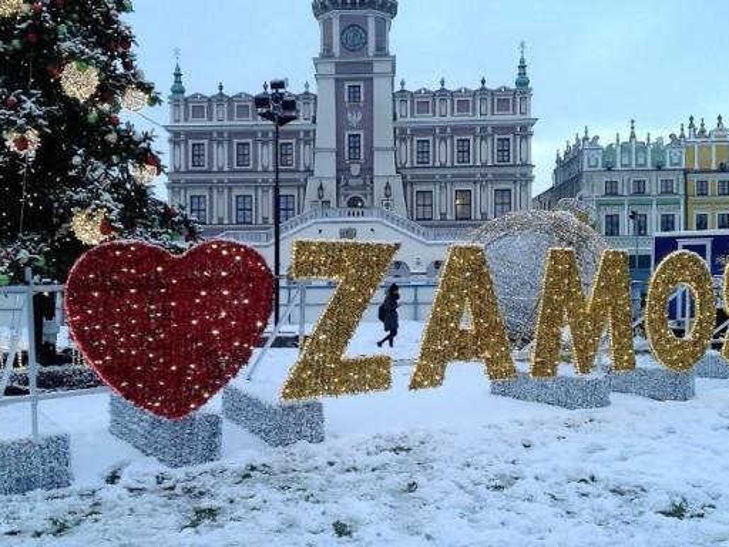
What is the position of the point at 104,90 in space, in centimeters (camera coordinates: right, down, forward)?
(-401, -282, 1060)

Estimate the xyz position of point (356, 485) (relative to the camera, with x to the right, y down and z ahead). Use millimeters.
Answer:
(-71, 1930, 6273)

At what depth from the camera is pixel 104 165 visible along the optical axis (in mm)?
10672

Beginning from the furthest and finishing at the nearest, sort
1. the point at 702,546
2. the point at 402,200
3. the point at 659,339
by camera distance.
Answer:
the point at 402,200 > the point at 659,339 > the point at 702,546

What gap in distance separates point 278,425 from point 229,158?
121 ft

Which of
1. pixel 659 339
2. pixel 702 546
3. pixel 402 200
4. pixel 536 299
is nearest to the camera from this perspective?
pixel 702 546

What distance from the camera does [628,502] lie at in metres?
5.84

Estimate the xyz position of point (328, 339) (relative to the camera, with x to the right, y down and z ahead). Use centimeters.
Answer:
(-39, 72, 744)

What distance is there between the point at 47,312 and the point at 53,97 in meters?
3.45

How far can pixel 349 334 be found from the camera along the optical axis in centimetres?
751

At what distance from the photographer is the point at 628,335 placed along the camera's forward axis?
9335mm

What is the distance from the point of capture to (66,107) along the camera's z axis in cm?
1073

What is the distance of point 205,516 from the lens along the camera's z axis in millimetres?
5517

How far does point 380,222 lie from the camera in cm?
3428

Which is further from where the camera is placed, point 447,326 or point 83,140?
point 83,140

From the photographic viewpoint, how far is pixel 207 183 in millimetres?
42293

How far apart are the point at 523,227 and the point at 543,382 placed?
3595mm

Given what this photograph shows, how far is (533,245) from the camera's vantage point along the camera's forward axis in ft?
42.4

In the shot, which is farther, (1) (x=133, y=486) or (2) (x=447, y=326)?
(2) (x=447, y=326)

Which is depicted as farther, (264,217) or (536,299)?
(264,217)

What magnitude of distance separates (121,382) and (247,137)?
37.7m

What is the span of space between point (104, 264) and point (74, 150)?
5600 millimetres

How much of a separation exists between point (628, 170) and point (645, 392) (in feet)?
135
